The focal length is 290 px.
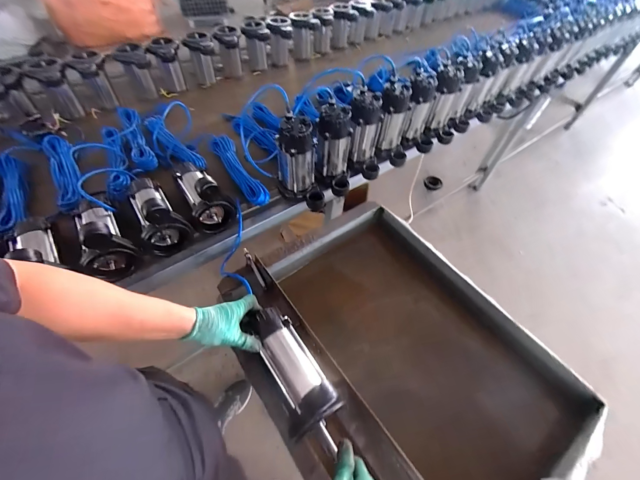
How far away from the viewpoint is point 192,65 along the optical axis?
1.39 metres

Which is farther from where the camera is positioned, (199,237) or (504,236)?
(504,236)

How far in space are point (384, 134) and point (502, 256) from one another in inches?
59.11

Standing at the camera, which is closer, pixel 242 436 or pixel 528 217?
pixel 242 436

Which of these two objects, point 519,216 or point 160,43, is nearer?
point 160,43

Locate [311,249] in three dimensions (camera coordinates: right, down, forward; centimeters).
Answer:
(-2.6, 2.9, 84.9)

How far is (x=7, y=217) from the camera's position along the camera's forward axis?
0.82 meters

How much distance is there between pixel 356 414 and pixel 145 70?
1412 mm

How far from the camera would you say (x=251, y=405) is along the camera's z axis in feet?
4.27

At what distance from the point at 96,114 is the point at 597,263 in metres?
3.06

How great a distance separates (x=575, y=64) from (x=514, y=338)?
1.81m

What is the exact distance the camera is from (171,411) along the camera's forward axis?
0.39 meters

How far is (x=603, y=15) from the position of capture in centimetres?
151.9

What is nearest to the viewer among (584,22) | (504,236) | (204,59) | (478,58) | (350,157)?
(350,157)

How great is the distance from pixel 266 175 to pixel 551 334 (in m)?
1.86

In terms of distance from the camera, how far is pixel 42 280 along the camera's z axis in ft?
1.26

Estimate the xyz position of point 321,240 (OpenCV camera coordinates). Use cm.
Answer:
(0.6, 0.2, 86.8)

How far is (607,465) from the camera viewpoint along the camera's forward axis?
1.36 meters

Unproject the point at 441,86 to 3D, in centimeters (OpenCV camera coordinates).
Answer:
(44.0, -55.7, 105.3)

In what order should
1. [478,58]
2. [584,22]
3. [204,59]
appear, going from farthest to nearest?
[584,22], [204,59], [478,58]

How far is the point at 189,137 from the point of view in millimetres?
1115

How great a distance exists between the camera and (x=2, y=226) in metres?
0.78

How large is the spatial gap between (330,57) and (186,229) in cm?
143.7
